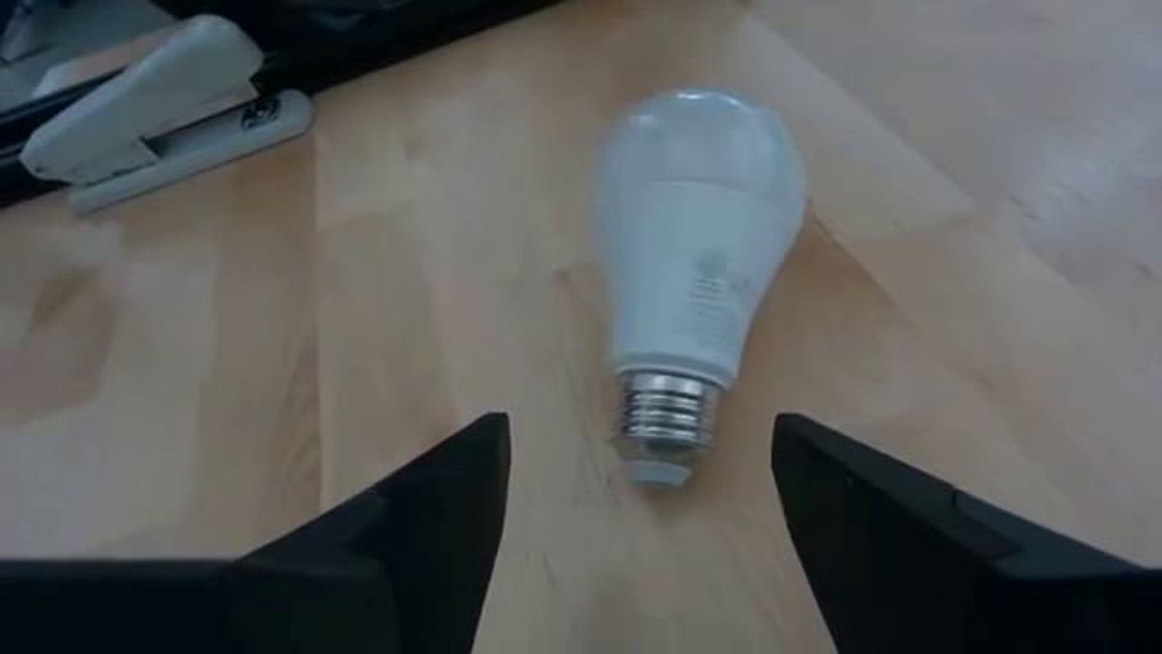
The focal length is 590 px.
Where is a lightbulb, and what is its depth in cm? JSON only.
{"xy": [696, 273], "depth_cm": 14.3}
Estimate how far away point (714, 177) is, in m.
0.147
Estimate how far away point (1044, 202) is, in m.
0.176
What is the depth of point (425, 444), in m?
0.170
